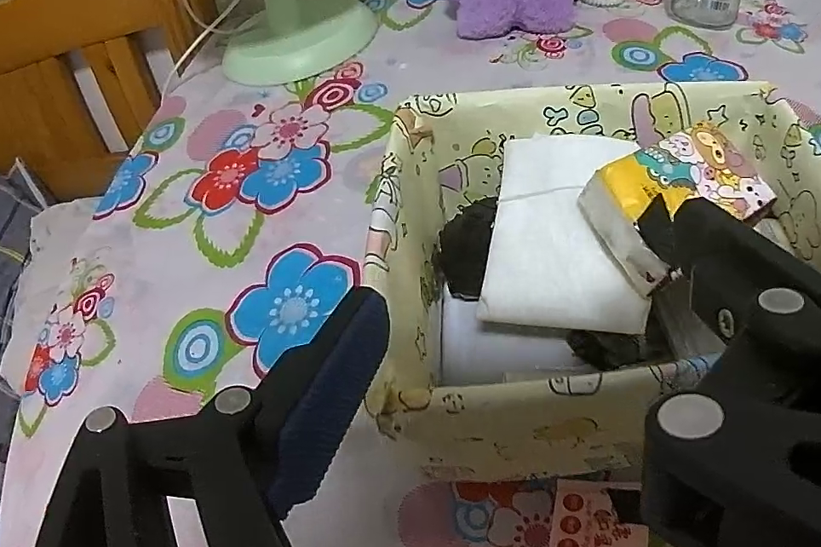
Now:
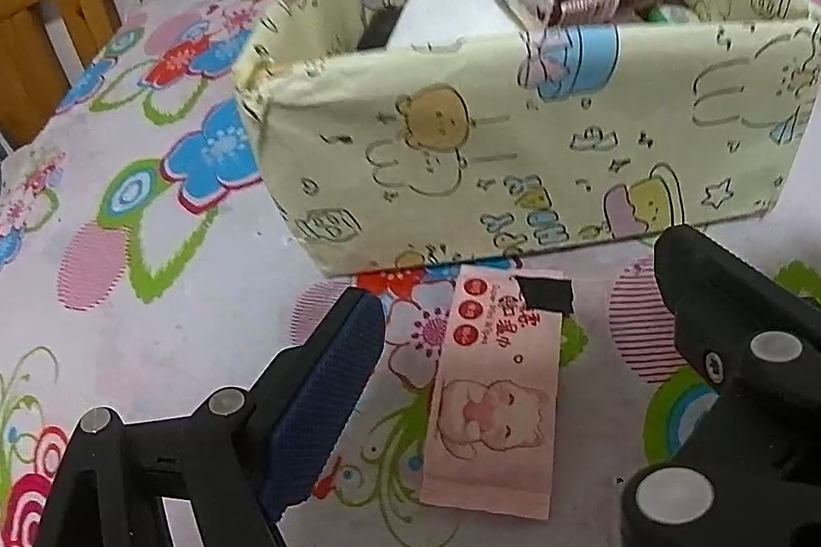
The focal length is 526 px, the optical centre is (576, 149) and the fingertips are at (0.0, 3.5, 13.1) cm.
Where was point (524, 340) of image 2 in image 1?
out of view
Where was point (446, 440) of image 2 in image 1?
out of view
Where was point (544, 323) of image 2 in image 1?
[634, 535]
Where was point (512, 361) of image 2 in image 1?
out of view
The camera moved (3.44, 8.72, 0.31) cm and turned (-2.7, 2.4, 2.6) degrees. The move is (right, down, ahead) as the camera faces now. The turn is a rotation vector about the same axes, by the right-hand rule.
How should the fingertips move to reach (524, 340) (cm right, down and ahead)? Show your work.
Same point in image 1: out of view, so can't triangulate
Depth by eye ≈ 17.0 cm
Right of the camera ≈ -1.8 cm
Down from the camera ≈ 6.5 cm
Offset = (right, down, depth) - fingertips = (-1.8, 6.5, 17.0) - (0.0, 3.5, 13.1) = (-1.8, 3.0, 3.9) cm
If I closed now, would that point be between the fingertips? no
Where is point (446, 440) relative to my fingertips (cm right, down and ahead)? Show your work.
Same point in image 1: out of view, so can't triangulate
Depth by eye ≈ 14.2 cm
Right of the camera ≈ -4.1 cm
Down from the camera ≈ 9.1 cm
Offset = (right, down, depth) - fingertips = (-4.1, 9.1, 14.2) - (0.0, 3.5, 13.1) = (-4.1, 5.6, 1.1) cm
If I closed now, would that point be between the fingertips? no
